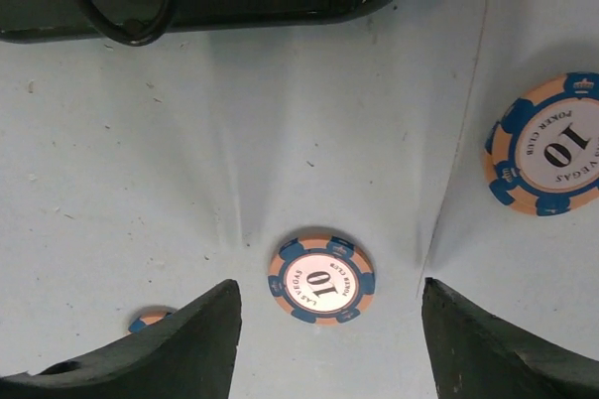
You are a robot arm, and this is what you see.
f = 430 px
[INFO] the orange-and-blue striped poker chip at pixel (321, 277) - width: 4.0 cm
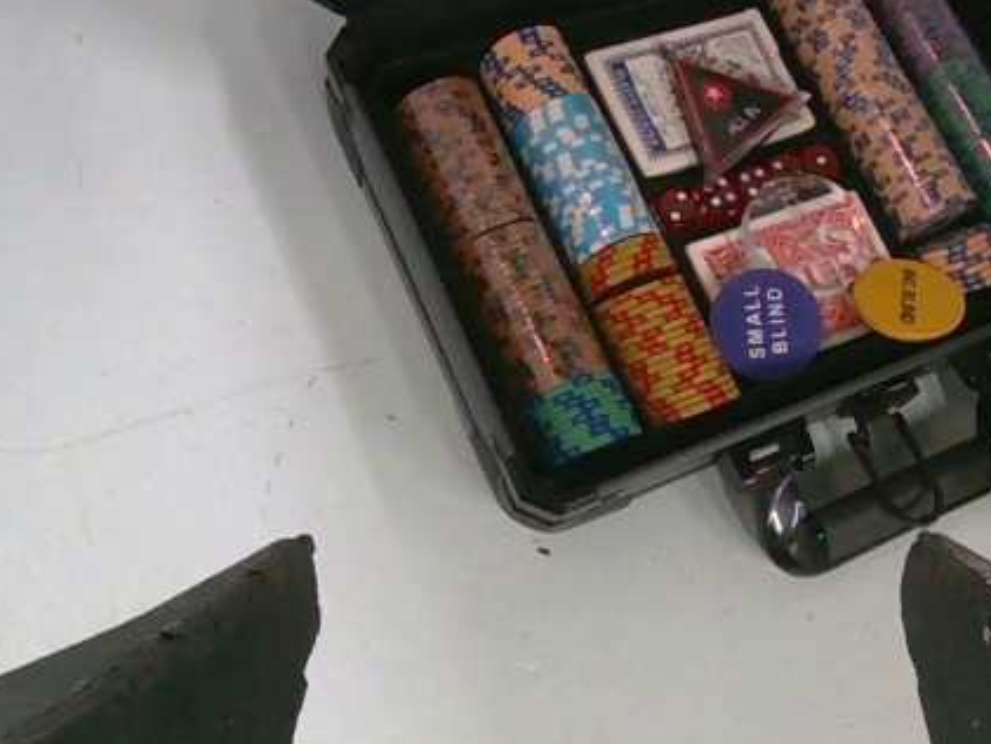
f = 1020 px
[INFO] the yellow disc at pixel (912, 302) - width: 4.6 cm
